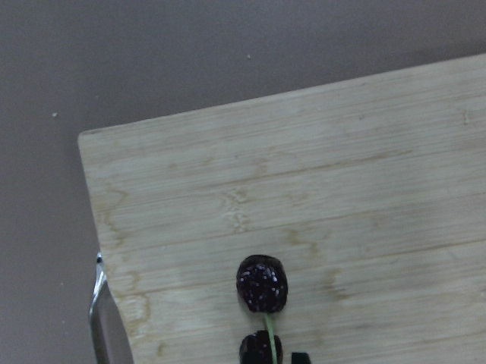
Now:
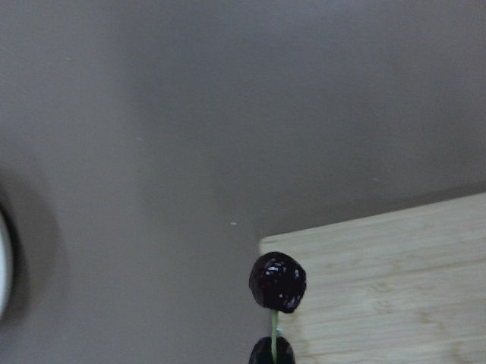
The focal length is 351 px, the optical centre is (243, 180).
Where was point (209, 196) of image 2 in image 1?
[20, 73]
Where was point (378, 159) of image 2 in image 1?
[252, 29]
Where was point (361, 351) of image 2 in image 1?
[209, 285]
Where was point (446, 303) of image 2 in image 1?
[322, 218]
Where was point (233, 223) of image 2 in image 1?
[53, 113]
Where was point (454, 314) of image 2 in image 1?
[331, 232]
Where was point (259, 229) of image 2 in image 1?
[89, 123]
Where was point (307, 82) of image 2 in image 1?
out of view
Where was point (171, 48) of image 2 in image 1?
out of view
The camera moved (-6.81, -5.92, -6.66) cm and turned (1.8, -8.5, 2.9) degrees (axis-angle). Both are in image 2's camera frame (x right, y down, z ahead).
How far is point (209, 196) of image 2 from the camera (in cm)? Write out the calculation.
In image 1: (20, 73)
Lens distortion: small
Corrected for the turn = (20, 73) rotated by (-1.8, 8.5, -2.9) degrees = (84, 102)
Shift in x = 84 - 209 = -125 px
Pixels from centre = 84 - 243 = -159 px
Depth = (focal length * move right - pixels from centre * move ahead) / shift = (351 * (-6.81) - (-159) * (-6.66)) / (-125) = (-2390.31 - 1058.94) / (-125) = -3449.25 / (-125) = 27.6 cm
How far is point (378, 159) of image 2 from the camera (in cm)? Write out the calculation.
In image 1: (252, 29)
Lens distortion: small
Corrected for the turn = (252, 29) rotated by (-1.8, 8.5, -2.9) degrees = (297, 38)
Shift in y = 38 - 159 = -121 px
Pixels from centre = 38 - 180 = -142 px
Depth = (focal length * move down - pixels from centre * move ahead) / shift = (351 * (-5.92) - (-142) * (-6.66)) / (-121) = (-2077.92 - 945.72) / (-121) = -3023.64 / (-121) = 25.0 cm
